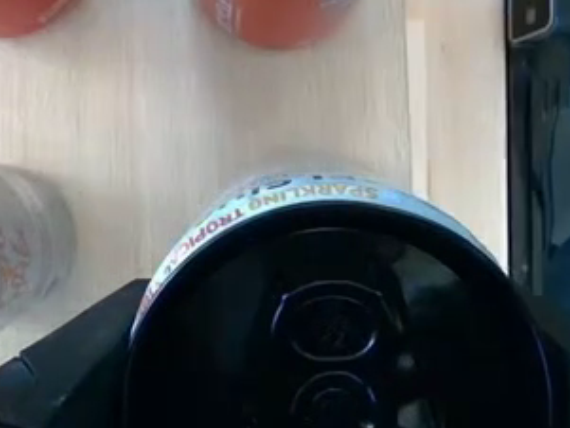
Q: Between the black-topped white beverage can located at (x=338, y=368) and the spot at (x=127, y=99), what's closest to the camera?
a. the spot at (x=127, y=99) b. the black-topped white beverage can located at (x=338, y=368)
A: b.
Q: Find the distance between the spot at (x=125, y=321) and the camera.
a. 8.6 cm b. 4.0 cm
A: a.
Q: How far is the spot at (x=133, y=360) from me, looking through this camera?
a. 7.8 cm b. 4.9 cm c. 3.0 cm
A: a.
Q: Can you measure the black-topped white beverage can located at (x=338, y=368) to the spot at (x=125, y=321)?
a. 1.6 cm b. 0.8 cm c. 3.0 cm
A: c.
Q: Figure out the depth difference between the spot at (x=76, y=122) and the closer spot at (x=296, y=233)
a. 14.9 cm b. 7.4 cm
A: a.
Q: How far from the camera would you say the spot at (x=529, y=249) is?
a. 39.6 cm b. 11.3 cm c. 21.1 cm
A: a.
